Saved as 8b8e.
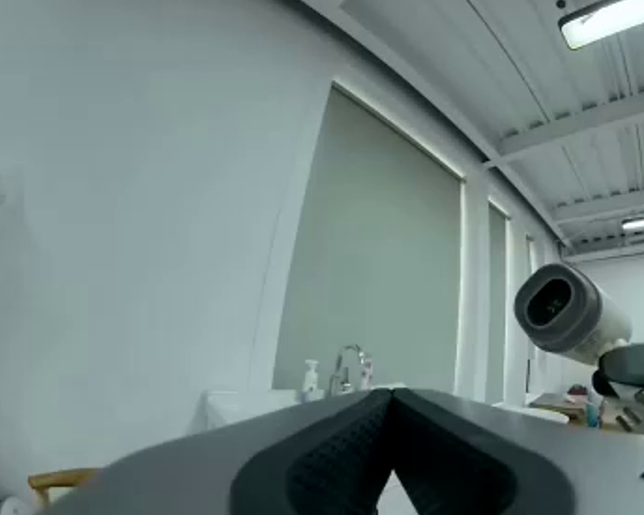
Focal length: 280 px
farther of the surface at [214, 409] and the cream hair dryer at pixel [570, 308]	the surface at [214, 409]
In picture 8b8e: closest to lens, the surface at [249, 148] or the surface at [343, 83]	the surface at [249, 148]
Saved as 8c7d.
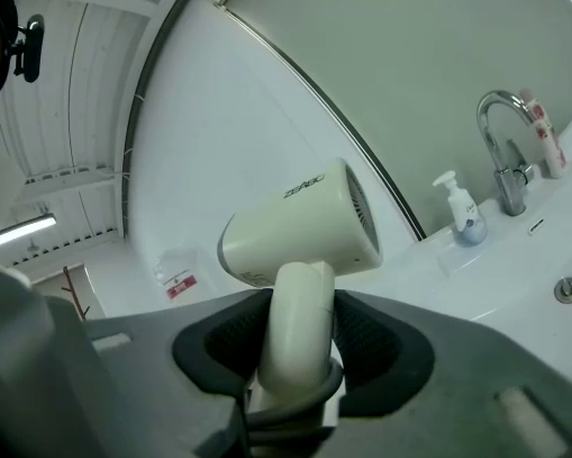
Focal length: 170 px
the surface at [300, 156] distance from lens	1.5 feet
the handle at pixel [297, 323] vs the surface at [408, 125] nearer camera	the handle at pixel [297, 323]
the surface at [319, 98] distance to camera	1.3 feet
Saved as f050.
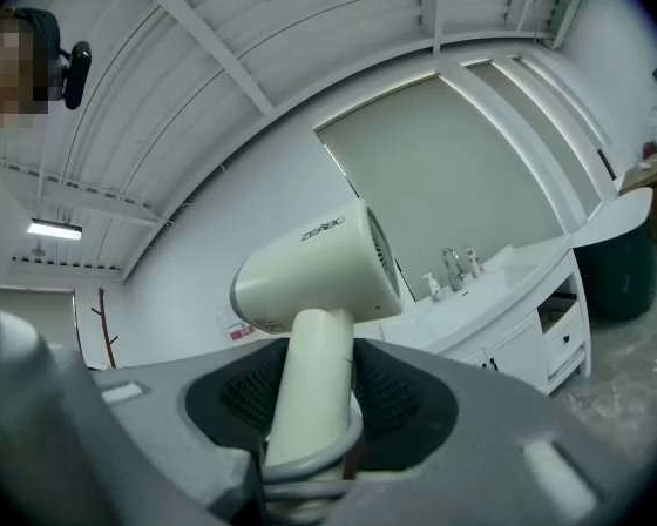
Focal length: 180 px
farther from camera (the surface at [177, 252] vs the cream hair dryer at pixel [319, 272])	the surface at [177, 252]
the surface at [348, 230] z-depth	0.3 feet
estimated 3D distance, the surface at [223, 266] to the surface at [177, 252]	3.1 feet
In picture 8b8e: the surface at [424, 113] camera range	5.9 feet
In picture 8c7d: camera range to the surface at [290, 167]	1.6 feet
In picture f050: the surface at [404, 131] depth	3.9 feet
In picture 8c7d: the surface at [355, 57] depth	1.2 feet
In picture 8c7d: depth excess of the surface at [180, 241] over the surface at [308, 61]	2.4 feet
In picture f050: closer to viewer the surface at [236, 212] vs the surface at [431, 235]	the surface at [431, 235]
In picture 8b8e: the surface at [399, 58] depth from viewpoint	4.7 feet
